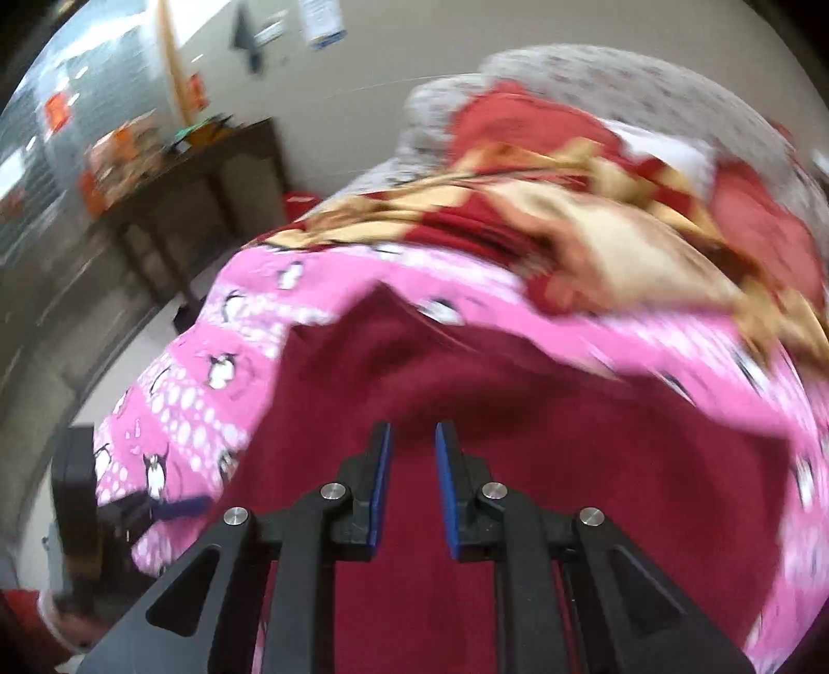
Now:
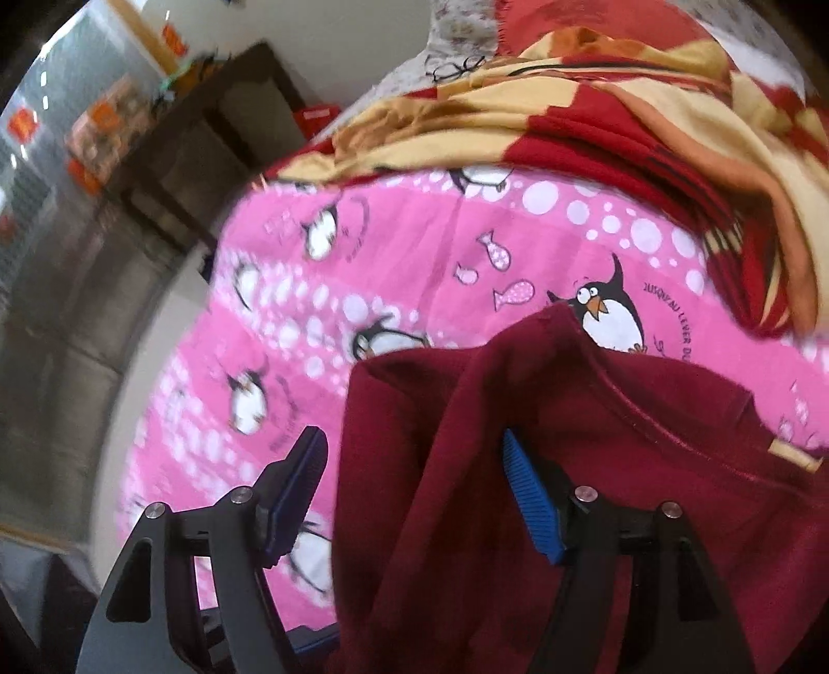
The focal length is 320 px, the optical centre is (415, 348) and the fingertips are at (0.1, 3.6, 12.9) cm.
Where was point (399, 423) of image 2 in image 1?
[298, 362]
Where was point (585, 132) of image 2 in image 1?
[451, 221]
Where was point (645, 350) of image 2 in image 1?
[458, 323]
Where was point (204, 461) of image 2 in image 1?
[177, 409]
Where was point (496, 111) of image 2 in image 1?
[409, 209]
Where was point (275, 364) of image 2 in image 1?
[246, 349]
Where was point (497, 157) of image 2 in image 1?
[399, 237]
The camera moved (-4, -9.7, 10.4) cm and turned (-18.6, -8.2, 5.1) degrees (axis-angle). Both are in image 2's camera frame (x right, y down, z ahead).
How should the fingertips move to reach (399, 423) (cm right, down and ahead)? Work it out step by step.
Same point in image 1: (298, 362)
Lens distortion: small
With the camera's turn undone = (298, 362) rotated by (18.6, 8.2, -5.1) degrees = (342, 266)
Disparity in y = 266 - 423 = -157 px
Pixels from centre = 266 - 348 = -82 px
Depth = (focal length * move down - pixels from centre * move ahead) / disparity = (320 * (-9.7) - (-82) * 10.4) / (-157) = (-3104 - (-852.8)) / (-157) = -2251.2 / (-157) = 14.3 cm
Right of the camera = (x - centre x) * depth / focal length = (399 - 415) * 14.3 / 320 = -0.7 cm
Down from the camera = (y - centre y) * depth / focal length = (423 - 348) * 14.3 / 320 = 3.4 cm
Offset = (right, down, depth) - fingertips = (-0.7, 3.4, 14.3) - (0.1, 3.6, 12.9) = (-0.8, -0.2, 1.4) cm
Would closing now pinch that exact spot? maybe
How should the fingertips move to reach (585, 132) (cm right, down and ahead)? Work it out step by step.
Same point in image 1: (451, 221)
Lens distortion: too large to triangulate
Depth by eye: about 13.1 cm
Right of the camera: about 9.6 cm
Down from the camera: about -12.2 cm
Offset = (right, down, depth) - fingertips = (9.6, -12.2, 13.1) - (0.1, 3.6, 12.9) = (9.5, -15.8, 0.2) cm
Would closing now pinch that exact spot? no
